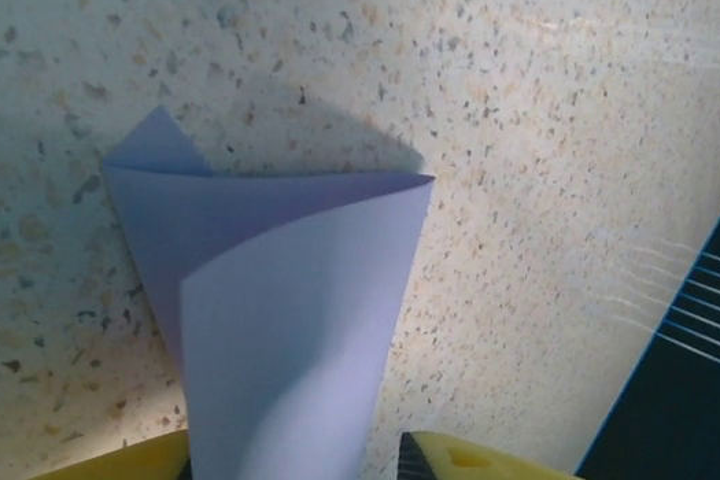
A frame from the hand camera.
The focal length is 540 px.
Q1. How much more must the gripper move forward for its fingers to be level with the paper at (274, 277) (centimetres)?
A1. 1.3

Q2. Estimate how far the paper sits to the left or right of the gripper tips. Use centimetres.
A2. left: 0.6

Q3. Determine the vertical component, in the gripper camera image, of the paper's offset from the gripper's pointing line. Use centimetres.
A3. up: 2.8

